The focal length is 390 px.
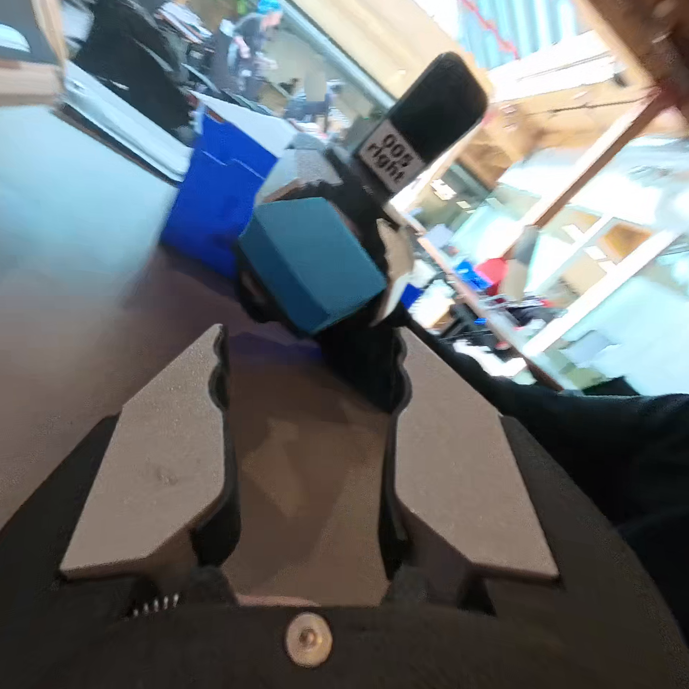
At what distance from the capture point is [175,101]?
5.774ft

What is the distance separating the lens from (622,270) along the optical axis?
15.313ft

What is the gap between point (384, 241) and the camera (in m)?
0.226

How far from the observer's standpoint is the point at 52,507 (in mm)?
64

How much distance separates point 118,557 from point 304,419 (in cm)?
24.5

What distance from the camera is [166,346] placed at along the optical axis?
0.258m

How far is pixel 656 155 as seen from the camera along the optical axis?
418.9 centimetres

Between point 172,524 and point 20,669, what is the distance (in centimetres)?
2.4

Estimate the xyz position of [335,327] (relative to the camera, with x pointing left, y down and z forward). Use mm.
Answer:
(11, -13, 344)

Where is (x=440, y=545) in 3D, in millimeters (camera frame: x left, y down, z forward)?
(-15, 34, 65)

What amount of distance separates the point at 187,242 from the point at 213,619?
1.231 ft

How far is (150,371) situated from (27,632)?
0.198 metres

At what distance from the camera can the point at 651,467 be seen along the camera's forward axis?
15.78 inches

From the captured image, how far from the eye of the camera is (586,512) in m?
0.072

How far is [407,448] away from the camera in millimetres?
83

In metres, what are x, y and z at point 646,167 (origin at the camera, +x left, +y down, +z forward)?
(-3.056, -1.790, 4.463)
